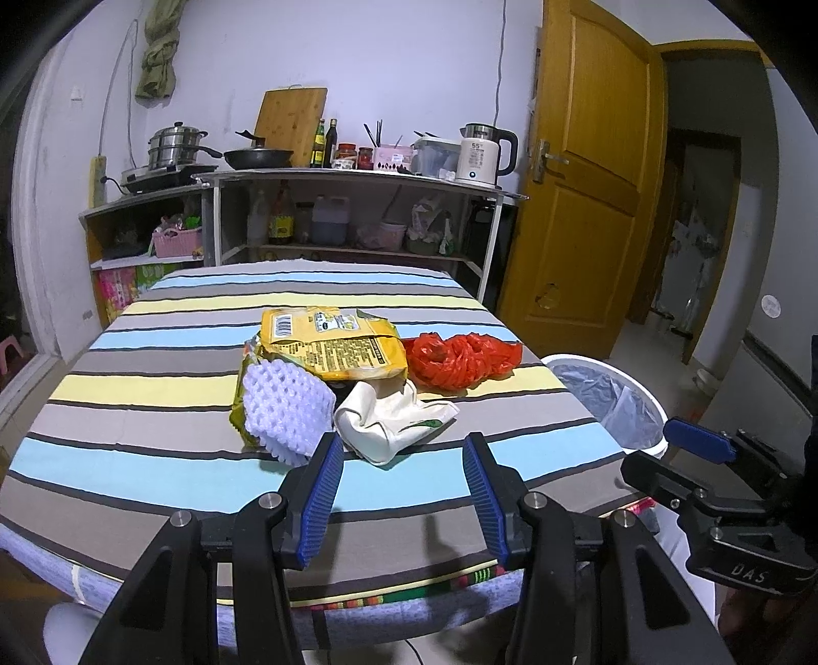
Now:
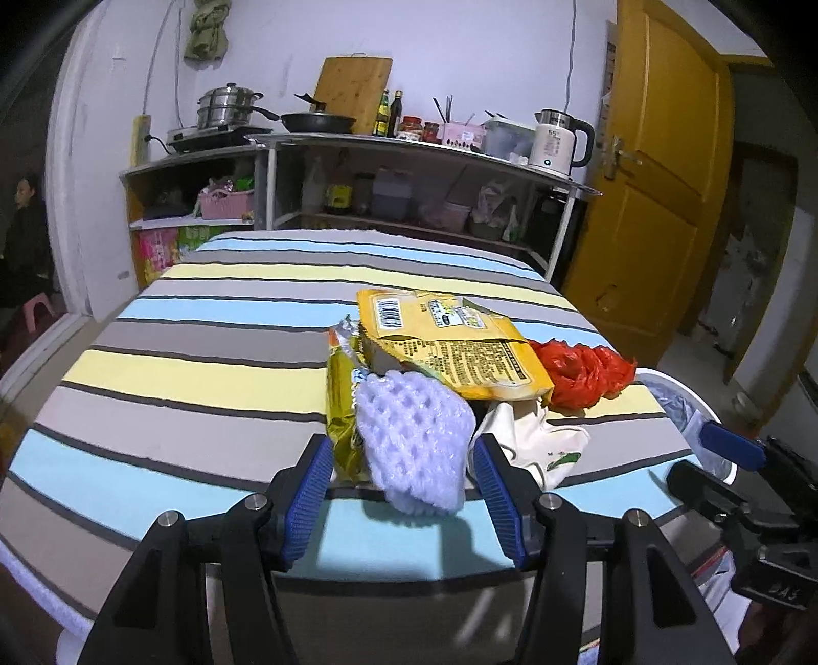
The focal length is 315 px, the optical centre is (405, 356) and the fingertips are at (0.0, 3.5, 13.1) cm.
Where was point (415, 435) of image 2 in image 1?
[271, 398]
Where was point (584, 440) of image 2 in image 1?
[450, 412]
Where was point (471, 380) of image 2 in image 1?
[337, 367]
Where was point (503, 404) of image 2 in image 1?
[360, 383]
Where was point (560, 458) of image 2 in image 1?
[416, 423]
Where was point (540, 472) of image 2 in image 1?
[385, 432]
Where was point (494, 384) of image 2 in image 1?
[354, 368]
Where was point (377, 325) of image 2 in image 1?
[272, 334]
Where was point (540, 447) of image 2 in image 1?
[406, 418]
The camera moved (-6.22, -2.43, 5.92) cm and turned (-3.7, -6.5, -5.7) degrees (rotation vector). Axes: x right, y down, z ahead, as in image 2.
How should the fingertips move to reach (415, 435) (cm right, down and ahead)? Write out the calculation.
Match in image 1: (271, 398)
Lens distortion: too large to triangulate
Depth by eye ≈ 11.9 cm
Right of the camera = (x − centre x) × depth ÷ focal length = (415 − 405) × 11.9 ÷ 315 = 0.4 cm
Down from the camera = (y − centre y) × depth ÷ focal length = (435 − 356) × 11.9 ÷ 315 = 3.0 cm
From the fingertips = (right, down, depth) − fingertips = (0.4, 3.0, 11.9) − (0.0, 3.5, 13.1) = (0.4, -0.5, -1.2) cm
Between the fingers? yes
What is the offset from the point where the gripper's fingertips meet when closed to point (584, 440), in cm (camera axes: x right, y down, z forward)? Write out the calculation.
Match in image 1: (450, 412)
Lens distortion: too large to triangulate
Depth by eye ≈ 18.6 cm
Right of the camera ≈ 12.3 cm
Down from the camera ≈ 5.8 cm
From the fingertips = (right, down, depth) − fingertips = (12.3, 5.8, 18.6) − (0.0, 3.5, 13.1) = (12.3, 2.3, 5.5) cm
Between the fingers? no
